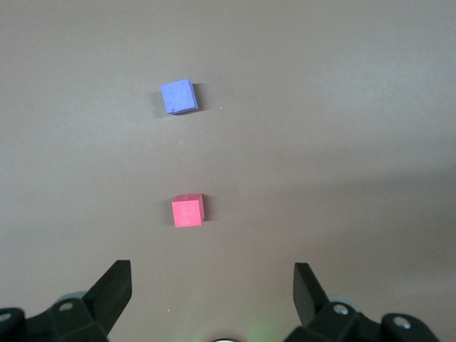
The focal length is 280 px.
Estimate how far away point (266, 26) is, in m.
0.603
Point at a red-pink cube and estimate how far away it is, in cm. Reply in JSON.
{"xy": [187, 206], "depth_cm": 61.2}
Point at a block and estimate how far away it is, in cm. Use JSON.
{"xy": [179, 99], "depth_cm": 57.5}
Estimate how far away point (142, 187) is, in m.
0.668
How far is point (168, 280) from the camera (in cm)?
70.7
